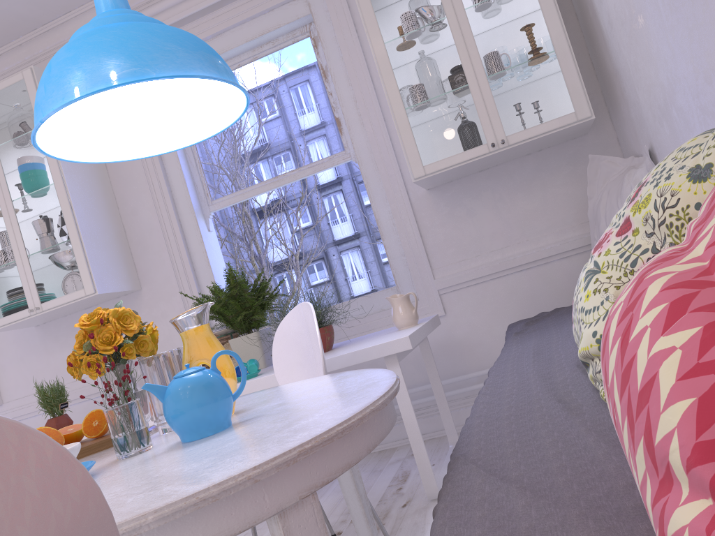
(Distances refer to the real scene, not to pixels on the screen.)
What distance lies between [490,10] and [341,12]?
0.92 meters

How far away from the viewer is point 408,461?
9.54 ft

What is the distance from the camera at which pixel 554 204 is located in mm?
3050

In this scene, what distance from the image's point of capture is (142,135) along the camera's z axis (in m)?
1.91

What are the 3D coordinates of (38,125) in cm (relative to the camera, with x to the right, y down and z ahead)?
(-75, -33, 146)

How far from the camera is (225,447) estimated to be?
1025 mm

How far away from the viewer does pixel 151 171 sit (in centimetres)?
365

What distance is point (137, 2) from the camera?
363cm

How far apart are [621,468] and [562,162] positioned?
2437mm

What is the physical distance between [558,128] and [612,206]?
0.40 metres

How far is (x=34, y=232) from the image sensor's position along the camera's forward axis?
341 cm

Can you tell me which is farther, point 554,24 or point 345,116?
point 345,116

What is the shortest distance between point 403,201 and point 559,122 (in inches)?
35.6

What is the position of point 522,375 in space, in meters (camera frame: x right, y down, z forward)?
(0.43, 0.28, 1.62)

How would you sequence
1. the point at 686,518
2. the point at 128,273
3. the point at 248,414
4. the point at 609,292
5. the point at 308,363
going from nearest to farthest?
the point at 686,518 < the point at 609,292 < the point at 248,414 < the point at 308,363 < the point at 128,273

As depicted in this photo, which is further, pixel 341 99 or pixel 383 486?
pixel 341 99

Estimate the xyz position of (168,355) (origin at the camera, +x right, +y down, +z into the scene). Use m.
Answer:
(-0.44, 0.20, 1.45)

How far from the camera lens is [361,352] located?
7.50 feet

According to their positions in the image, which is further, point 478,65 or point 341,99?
point 341,99

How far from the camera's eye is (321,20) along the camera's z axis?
338 cm

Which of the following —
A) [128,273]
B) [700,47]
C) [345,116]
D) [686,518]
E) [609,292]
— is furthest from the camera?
[128,273]

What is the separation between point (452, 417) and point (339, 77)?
1.88m

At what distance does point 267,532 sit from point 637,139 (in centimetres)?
221
